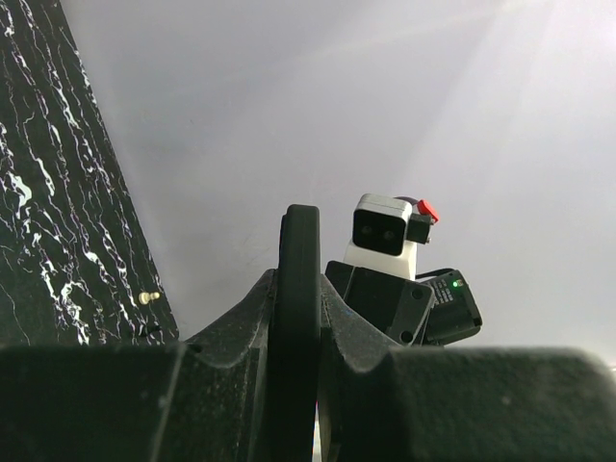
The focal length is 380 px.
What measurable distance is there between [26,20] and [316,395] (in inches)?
27.76

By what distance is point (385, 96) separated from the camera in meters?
0.674

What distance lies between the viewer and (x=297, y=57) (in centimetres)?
68.1

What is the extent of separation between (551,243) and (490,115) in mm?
279

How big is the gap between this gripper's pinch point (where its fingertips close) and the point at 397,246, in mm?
166

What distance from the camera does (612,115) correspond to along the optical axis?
0.657 meters

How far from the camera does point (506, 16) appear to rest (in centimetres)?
63.4

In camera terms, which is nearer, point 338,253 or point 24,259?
point 24,259

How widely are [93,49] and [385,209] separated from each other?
2.247 feet

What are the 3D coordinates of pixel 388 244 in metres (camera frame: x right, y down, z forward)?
(0.069, 0.009, 0.299)

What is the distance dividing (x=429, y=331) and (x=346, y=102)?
18.71 inches

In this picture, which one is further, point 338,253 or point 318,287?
point 338,253

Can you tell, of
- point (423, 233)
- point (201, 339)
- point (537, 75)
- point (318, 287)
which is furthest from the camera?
point (537, 75)

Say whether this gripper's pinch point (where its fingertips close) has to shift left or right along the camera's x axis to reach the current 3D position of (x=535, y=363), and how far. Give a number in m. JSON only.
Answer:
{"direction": "right", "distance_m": 0.023}

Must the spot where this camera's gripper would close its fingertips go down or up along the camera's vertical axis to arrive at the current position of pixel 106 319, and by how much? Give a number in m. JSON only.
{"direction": "down", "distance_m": 0.109}

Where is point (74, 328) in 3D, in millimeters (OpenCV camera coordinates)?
(-299, 125, 493)

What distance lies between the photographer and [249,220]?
2.468 ft

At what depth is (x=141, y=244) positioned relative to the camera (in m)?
0.719

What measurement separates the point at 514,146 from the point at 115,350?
77.9cm

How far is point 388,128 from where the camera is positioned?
686 mm

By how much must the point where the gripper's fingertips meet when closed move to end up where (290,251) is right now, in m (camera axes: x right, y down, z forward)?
(-0.001, -0.013, -0.033)

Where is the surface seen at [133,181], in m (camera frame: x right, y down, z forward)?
(-0.327, -0.103, 0.732)

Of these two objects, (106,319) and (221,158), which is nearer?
(106,319)

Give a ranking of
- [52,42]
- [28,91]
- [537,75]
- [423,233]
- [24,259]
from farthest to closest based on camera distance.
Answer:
[537,75]
[52,42]
[28,91]
[24,259]
[423,233]

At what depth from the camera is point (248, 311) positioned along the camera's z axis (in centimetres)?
10.0

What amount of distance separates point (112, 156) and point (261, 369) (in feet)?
2.368

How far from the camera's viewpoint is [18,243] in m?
0.438
